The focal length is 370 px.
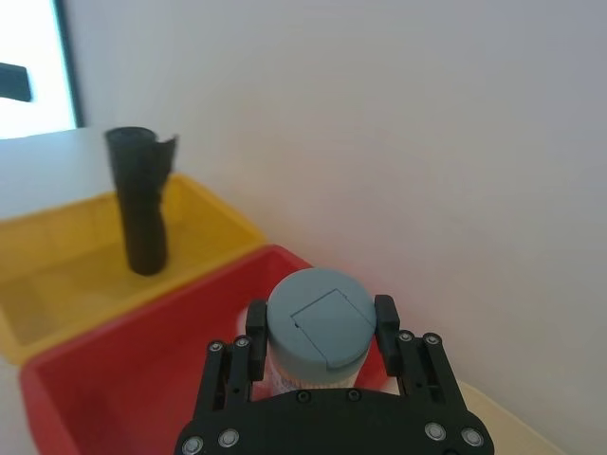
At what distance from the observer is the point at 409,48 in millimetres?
307

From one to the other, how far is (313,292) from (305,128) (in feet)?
1.04

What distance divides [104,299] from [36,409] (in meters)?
0.18

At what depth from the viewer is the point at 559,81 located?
232 mm

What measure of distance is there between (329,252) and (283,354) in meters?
0.32

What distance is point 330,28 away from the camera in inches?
14.29

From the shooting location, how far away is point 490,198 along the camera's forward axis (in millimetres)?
290

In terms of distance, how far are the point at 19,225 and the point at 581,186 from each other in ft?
1.66

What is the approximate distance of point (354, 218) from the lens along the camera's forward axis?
1.390 feet

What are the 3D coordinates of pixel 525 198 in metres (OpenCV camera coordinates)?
(0.161, -0.021, 0.270)

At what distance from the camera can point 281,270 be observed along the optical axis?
1.344ft

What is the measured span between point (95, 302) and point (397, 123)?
36.6 cm

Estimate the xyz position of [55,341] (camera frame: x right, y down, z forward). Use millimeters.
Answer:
(-187, 86, 276)

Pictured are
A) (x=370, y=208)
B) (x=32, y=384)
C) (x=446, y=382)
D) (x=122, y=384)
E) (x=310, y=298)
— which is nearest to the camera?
(x=446, y=382)

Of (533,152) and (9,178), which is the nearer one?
(533,152)

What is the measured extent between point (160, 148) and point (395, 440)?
32.3 centimetres

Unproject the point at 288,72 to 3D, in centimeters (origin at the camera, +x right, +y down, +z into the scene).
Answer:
(-1.9, -17.9, 43.0)

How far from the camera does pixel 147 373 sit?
0.34 metres

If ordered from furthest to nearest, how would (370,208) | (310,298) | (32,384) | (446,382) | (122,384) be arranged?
(370,208) → (122,384) → (32,384) → (310,298) → (446,382)

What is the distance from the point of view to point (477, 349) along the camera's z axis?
34.0 centimetres

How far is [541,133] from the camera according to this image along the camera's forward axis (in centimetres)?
24.9

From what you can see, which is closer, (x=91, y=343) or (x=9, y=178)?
(x=91, y=343)

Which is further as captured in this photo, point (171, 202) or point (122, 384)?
point (171, 202)
